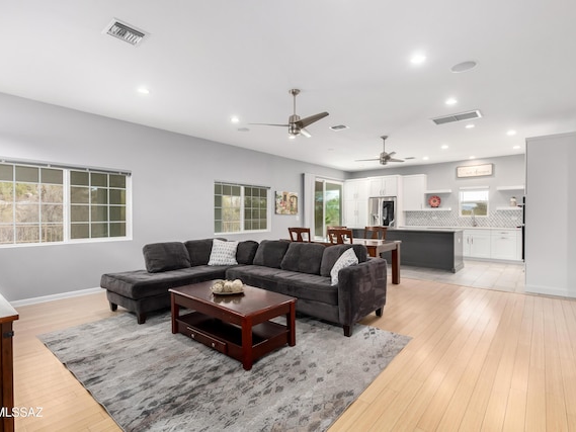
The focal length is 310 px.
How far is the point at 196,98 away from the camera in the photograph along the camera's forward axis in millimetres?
4161

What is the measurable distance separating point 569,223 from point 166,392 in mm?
5813

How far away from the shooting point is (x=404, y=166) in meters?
9.85

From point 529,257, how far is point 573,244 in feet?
1.83

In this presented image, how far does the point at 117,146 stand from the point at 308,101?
3.20m

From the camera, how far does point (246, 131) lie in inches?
226

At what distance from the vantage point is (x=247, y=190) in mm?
7448

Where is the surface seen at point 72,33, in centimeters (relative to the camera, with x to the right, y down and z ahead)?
(-189, -160, 264)

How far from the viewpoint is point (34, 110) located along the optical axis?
4153 mm

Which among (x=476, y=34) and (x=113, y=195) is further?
(x=113, y=195)

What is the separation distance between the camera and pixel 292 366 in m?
2.56

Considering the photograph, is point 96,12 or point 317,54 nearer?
point 96,12

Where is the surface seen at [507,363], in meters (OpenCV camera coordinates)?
(1.87, 1.26, 2.69)

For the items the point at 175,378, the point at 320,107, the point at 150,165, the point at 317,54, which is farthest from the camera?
the point at 150,165

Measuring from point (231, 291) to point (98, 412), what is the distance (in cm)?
139

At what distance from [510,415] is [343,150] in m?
6.13

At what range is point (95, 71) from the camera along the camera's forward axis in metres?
3.33

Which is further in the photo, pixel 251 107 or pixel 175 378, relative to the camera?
pixel 251 107

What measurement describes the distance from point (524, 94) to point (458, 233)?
3.36 meters

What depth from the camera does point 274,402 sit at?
2.08 m

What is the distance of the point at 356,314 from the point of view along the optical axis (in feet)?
10.8

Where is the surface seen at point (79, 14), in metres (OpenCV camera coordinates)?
(-1.66, -1.60, 2.39)

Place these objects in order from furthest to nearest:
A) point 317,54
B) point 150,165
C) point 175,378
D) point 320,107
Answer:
point 150,165, point 320,107, point 317,54, point 175,378
